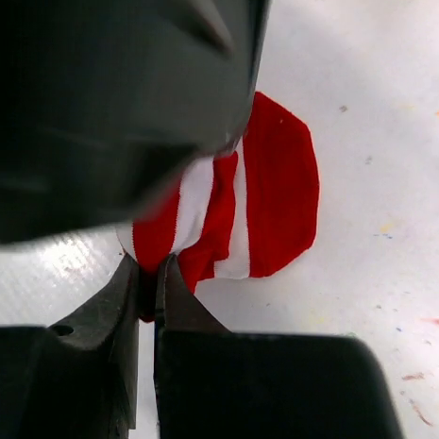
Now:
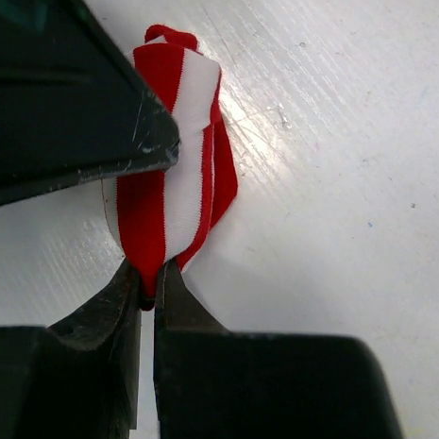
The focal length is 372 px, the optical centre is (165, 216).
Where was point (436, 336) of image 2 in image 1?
[326, 235]
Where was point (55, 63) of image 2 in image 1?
moved
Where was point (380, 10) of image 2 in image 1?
out of view
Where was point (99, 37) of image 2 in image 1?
moved
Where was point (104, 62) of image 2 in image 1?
moved
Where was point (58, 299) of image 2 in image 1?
out of view
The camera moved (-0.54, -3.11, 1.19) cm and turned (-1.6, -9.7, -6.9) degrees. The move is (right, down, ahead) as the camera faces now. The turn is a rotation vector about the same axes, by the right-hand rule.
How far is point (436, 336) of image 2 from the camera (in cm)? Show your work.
Match in image 1: (326, 235)
Lens distortion: small
With the camera's turn undone = (326, 235) rotated by (1.6, 9.7, 6.9) degrees = (404, 251)
Parallax in y = 251 - 336 = -85 px
Pixels from centre = 251 - 216 = 35 px
Depth = (focal length × move down - pixels from centre × move ahead) / parallax = (372 × (-3.11) - 35 × 1.19) / (-85) = (-1156.92 - 41.65) / (-85) = -1198.57 / (-85) = 14.1 cm
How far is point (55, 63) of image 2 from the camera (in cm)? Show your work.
Match in image 1: it moved, so can't triangulate
Depth ≈ 7.5 cm
